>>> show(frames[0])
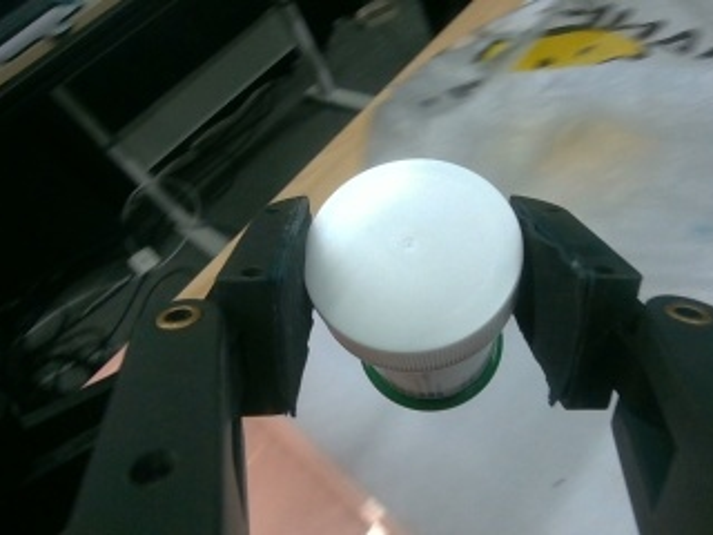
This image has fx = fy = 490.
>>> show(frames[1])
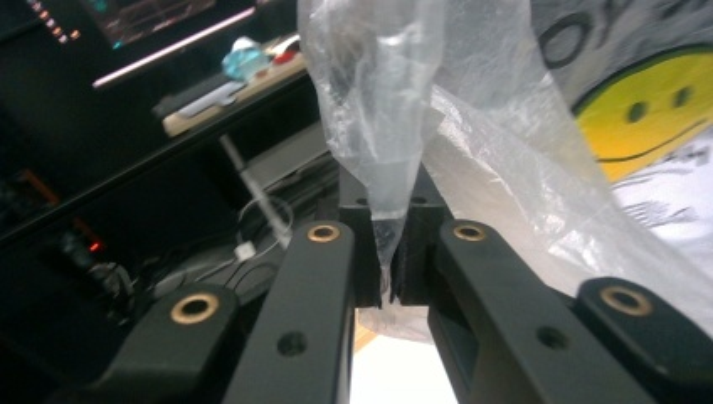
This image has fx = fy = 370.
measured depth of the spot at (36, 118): 134.9 centimetres
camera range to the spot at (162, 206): 158.3 centimetres
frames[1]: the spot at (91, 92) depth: 134.5 centimetres
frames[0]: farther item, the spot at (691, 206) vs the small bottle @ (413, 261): the spot at (691, 206)
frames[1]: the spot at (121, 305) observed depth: 147.4 centimetres
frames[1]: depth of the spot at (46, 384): 109.0 centimetres
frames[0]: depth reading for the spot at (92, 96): 141.5 centimetres
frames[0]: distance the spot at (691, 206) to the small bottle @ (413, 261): 30.1 centimetres
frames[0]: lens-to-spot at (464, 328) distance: 8.0 centimetres
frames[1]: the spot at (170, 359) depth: 5.1 centimetres
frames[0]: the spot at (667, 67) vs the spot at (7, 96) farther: the spot at (7, 96)
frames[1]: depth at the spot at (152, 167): 85.3 centimetres
